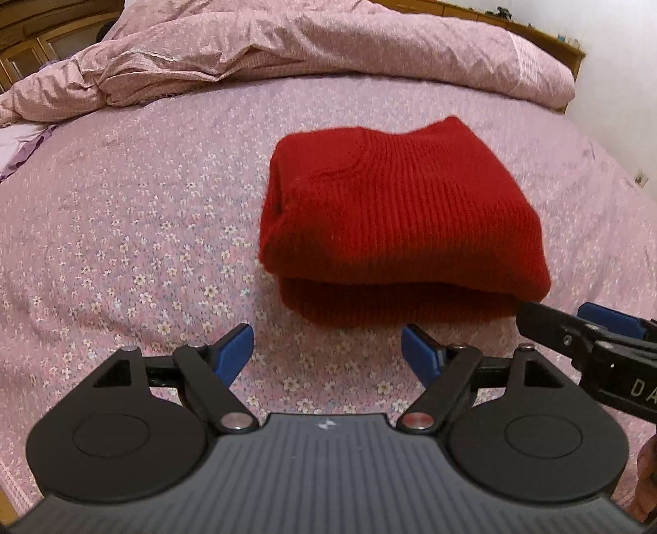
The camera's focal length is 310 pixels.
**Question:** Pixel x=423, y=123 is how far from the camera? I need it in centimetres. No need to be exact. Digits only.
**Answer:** 48

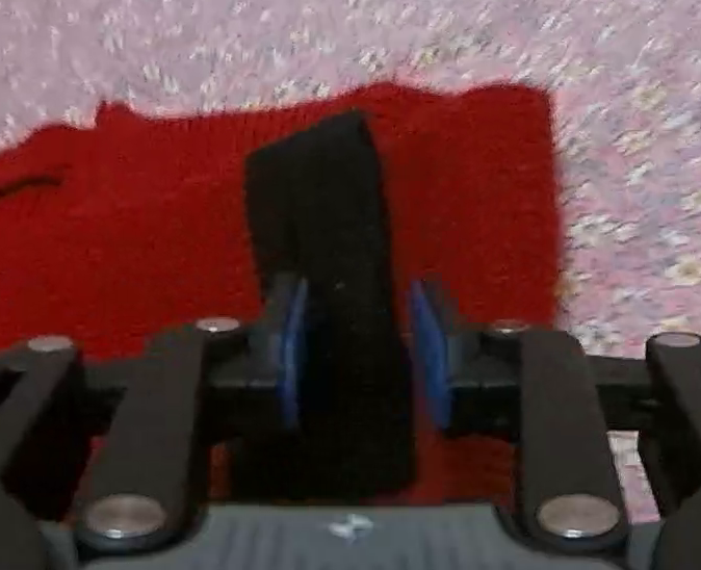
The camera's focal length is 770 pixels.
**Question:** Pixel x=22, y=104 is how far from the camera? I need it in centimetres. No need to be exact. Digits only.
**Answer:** 35

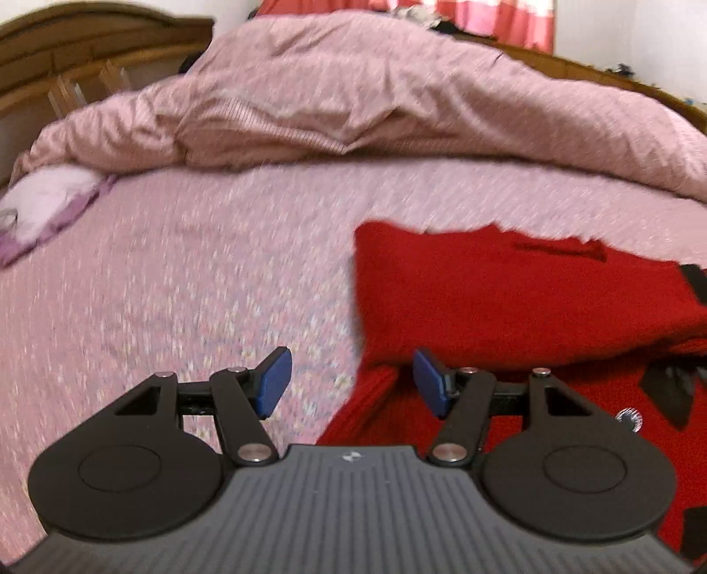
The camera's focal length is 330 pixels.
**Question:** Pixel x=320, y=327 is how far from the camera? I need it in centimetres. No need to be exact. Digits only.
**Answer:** 25

